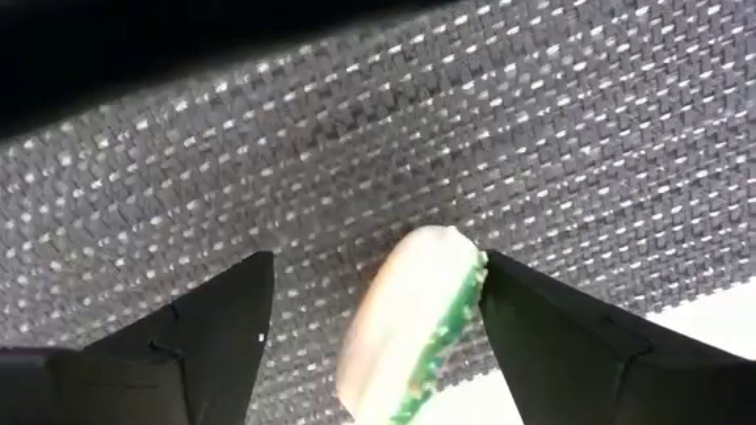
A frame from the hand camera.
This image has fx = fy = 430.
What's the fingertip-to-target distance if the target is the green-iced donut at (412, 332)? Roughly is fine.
The fingertips are 2 cm from the green-iced donut at (412, 332).

